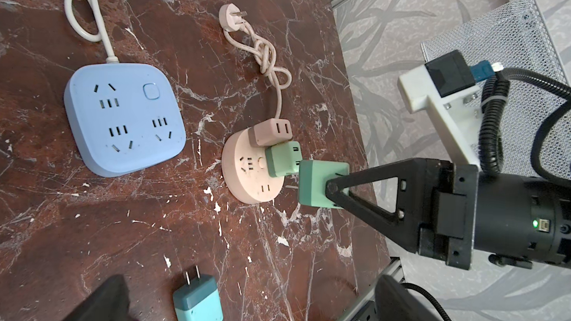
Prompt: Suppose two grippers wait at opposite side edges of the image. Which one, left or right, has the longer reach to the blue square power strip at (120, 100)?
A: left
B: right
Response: B

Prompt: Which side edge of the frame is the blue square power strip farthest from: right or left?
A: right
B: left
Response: A

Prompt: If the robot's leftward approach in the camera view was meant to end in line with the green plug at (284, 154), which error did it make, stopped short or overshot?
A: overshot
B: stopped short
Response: A

